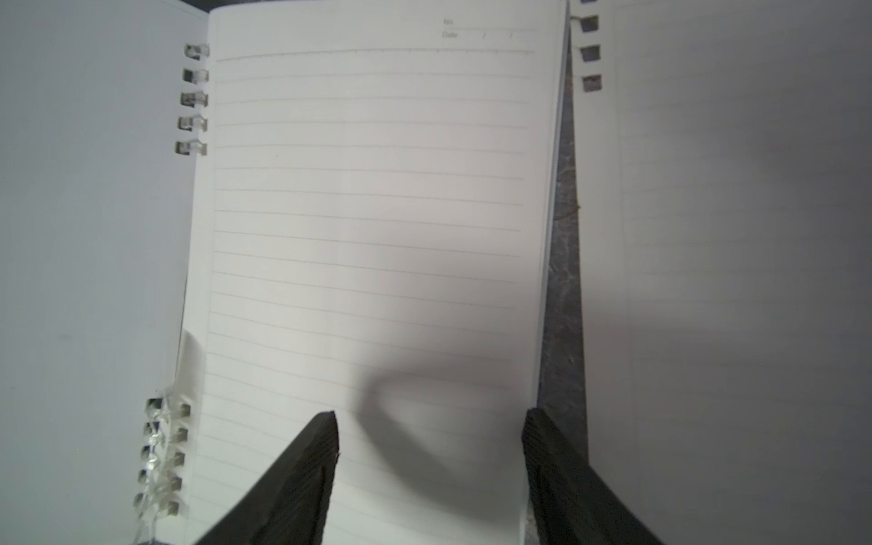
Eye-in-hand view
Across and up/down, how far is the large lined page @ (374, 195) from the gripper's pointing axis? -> The gripper should go 2.2 cm left and 5.8 cm up.
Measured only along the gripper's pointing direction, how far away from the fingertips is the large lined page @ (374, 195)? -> 5.2 cm in the pointing direction.
